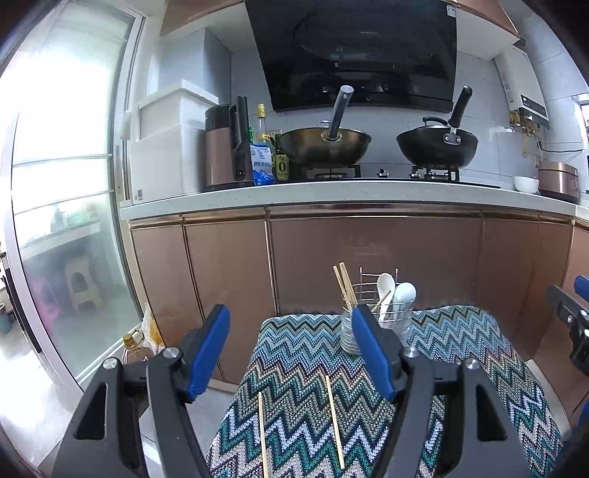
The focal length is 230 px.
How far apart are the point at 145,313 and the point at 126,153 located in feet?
2.304

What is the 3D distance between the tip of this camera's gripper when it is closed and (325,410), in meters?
0.290

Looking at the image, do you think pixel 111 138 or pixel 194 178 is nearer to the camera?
pixel 194 178

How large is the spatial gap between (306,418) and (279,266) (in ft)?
1.217

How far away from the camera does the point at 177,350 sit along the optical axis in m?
0.075

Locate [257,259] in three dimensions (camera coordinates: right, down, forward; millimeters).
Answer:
(-88, 29, 581)

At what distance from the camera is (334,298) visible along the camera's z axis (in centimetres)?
57.5

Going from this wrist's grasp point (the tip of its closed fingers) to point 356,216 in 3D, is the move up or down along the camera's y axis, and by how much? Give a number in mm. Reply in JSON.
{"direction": "up", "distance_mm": 106}

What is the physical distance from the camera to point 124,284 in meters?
0.855

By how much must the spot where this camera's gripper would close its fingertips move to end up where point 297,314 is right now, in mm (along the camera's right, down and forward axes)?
(15, 147, 466)

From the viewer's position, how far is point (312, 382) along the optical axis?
362mm

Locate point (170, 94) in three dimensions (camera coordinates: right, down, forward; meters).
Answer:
(-0.373, -0.470, 0.500)

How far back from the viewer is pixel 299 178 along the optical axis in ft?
3.258

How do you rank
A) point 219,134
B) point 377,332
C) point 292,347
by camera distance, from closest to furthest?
point 377,332, point 292,347, point 219,134

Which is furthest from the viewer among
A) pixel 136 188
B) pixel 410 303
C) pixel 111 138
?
pixel 111 138

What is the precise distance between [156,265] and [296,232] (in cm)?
49.5

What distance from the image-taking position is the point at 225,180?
0.586 meters

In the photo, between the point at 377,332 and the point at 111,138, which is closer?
the point at 377,332

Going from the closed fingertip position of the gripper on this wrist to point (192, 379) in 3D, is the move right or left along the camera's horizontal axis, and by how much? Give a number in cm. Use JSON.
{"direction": "left", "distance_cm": 3.6}

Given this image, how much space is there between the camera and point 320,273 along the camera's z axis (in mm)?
561

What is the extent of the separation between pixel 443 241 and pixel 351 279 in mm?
261

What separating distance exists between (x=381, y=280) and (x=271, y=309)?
32.5 cm

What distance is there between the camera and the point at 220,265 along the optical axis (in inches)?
24.05

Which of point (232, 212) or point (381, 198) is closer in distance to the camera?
point (381, 198)

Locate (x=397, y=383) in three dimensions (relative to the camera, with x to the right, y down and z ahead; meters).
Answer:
(0.037, 0.047, 0.062)

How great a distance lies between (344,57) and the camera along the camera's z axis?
659mm

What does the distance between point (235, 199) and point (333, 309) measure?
1.258 ft
